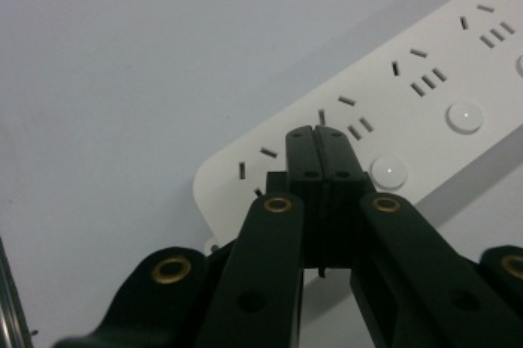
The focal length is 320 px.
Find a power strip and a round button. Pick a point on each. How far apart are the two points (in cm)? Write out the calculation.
Power strip: pixel (431, 99), depth ~ 14.2 cm
Round button: pixel (463, 115), depth ~ 13.6 cm
Offset in the image plane ~ 1.4 cm
Depth offset = 14.2 - 13.6 = 0.6 cm
Straight-line distance = sqrt(offset in the image plane**2 + depth offset**2) = sqrt(1.4**2 + 0.6**2) = 1.5 cm
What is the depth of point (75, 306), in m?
0.15
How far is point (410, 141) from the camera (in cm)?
13.7
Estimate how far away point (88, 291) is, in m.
0.15
